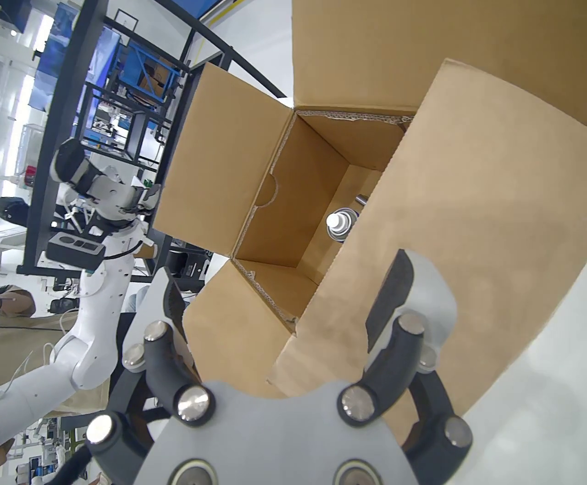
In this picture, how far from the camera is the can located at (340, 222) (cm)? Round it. ~26 cm
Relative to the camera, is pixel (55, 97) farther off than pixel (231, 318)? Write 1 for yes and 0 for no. 1
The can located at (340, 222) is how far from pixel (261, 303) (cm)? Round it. ~14 cm
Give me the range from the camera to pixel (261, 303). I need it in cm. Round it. ~27 cm
